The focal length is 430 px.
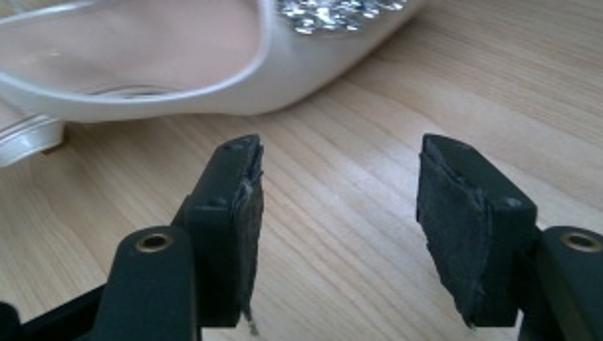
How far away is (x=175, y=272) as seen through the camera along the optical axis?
0.210 feet

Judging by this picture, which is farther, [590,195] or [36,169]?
[36,169]

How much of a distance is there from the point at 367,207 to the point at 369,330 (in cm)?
4.0

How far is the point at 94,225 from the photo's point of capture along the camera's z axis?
190mm

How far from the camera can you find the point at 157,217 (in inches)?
7.06

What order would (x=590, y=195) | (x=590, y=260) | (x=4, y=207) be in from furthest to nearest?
(x=4, y=207) > (x=590, y=195) > (x=590, y=260)

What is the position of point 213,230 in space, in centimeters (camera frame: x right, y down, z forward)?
(-1.5, 1.0, 7.2)

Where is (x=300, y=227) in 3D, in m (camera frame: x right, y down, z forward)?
(0.000, 0.020, 0.156)

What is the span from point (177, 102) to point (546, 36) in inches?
5.40

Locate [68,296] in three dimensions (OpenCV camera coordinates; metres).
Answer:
(-0.094, 0.051, 0.178)

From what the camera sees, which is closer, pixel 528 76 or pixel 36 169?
pixel 528 76

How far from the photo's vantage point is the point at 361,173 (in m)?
0.16

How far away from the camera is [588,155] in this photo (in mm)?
132

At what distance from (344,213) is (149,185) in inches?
3.50

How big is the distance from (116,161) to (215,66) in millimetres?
64

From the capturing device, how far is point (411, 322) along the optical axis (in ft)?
0.43

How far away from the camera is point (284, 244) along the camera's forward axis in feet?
0.51

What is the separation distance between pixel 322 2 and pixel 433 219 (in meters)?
0.09

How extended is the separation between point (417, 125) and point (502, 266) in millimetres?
91

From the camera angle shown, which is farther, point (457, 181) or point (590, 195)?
point (590, 195)

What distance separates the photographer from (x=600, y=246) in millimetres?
66

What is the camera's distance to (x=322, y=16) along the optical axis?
148mm

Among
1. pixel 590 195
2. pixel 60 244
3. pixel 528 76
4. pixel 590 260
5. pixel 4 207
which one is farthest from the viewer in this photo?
pixel 4 207
